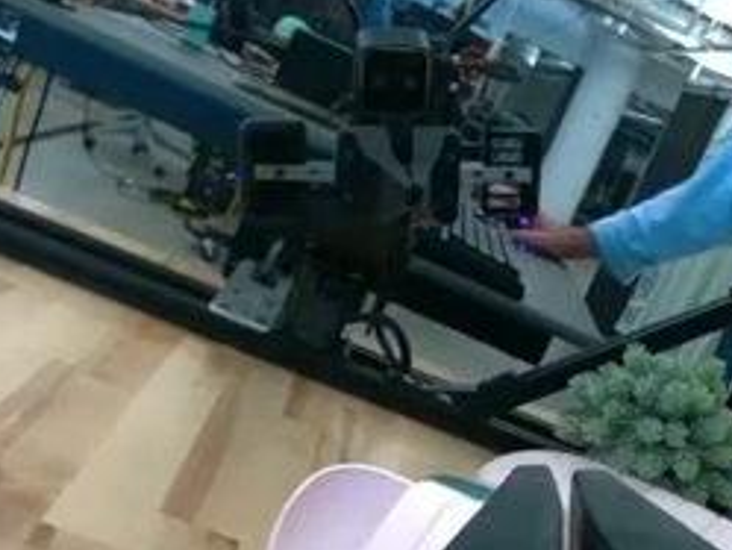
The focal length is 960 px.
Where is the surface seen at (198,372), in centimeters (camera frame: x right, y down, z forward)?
(-11.3, 6.8, 67.2)

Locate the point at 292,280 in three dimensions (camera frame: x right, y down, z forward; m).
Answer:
(-0.056, 0.006, 0.770)

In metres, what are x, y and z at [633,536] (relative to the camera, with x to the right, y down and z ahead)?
(0.024, 0.023, 0.082)

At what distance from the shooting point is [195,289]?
0.798 meters

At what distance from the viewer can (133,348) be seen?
66.6 cm

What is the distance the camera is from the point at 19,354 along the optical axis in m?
0.590

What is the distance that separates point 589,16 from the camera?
15.463 ft

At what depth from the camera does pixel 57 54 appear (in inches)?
44.29

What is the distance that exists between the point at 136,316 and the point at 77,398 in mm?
155

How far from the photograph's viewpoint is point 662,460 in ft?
2.039

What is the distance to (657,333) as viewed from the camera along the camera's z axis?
733 mm

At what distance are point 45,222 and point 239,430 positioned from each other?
0.978ft

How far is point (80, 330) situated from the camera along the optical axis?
0.657 meters

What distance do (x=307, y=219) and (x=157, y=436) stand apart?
235 mm

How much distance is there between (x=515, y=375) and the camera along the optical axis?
2.505 feet
